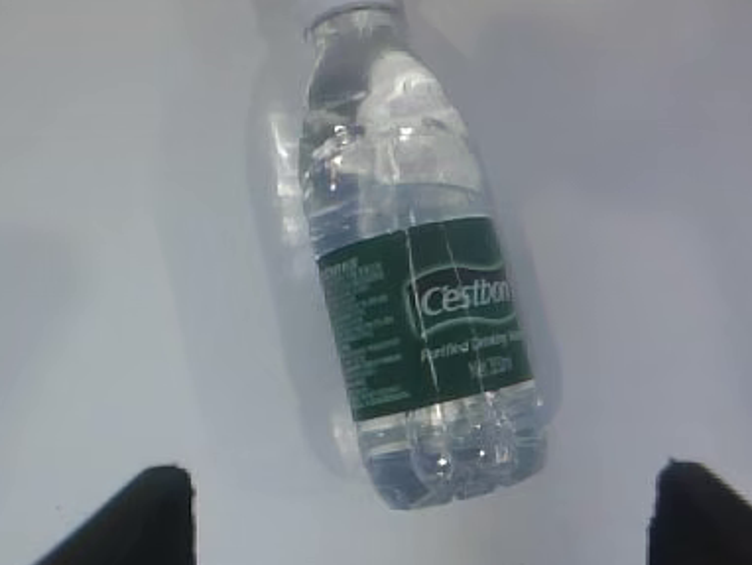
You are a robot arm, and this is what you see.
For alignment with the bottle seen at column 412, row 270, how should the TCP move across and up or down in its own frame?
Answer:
left: 0.2 centimeters; down: 2.8 centimeters
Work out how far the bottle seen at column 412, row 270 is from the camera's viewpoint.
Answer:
28.7 centimeters
